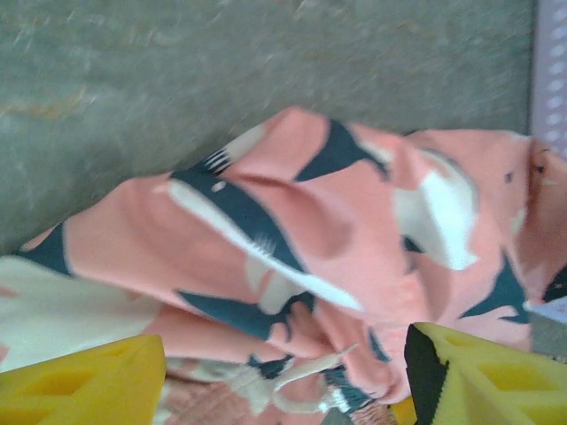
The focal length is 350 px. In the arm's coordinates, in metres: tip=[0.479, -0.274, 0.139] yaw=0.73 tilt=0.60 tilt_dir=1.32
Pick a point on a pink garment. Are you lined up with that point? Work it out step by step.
Pink garment: at (282, 260)
Where the gripper would land if it went straight down: (201, 270)
Offset right in the picture ≈ 0.028 m
Offset up in the picture ≈ 0.007 m
Picture right, in the arm's axes = (cos(yaw), sin(yaw)) = (cos(0.73), sin(0.73)) = (0.745, 0.667)
Picture up, in the arm's axes = (-sin(yaw), cos(yaw)) = (-0.667, 0.745)
Move = offset right × picture right + offset up × picture up = 0.028 × (0.745, 0.667) + 0.007 × (-0.667, 0.745) = (0.016, 0.024) m
New position = tip + move = (0.479, -0.274) + (0.016, 0.024) = (0.495, -0.250) m
Length of the move = √(0.016² + 0.024²) = 0.029 m
Lined up (within 0.02 m)? 0.029 ≥ 0.02, so no
